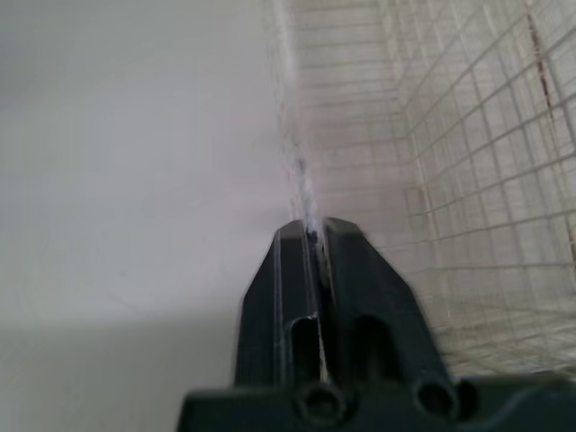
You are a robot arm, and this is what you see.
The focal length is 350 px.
measured depth of the surface at (434,275)	18.8 centimeters
Distance (the surface at (338,289), the surface at (434,275))	14.1 centimeters
real distance the surface at (339,223) to the surface at (391,54)	17.3 centimeters
nearest pick (the surface at (387,193), the surface at (338,289))	the surface at (338,289)
the surface at (132,279) range from camera	17.9 centimeters
the surface at (391,54) compared to the surface at (333,291), nearer	the surface at (333,291)
